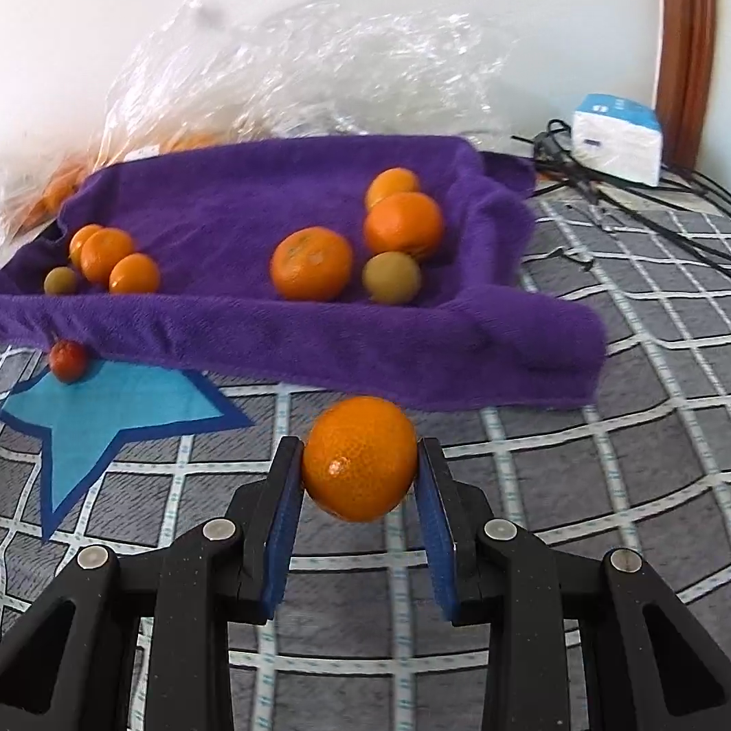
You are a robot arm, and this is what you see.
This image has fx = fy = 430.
**To get to the purple towel @ <211, 214> in this view, which way must the large round orange @ <360, 446> slide, left or right?**
left

**Is the large round orange @ <360, 446> too wide for the fingers, given they open to 1 cm? Answer yes or no.**
Yes.

**With respect to the camera, is the large round orange @ <360, 446> moved farther or closer when it's brought to the purple towel @ <211, 214>?**
farther

**Compared with the large round orange @ <360, 446>, is the purple towel @ <211, 214> down or up in the picture?**
up

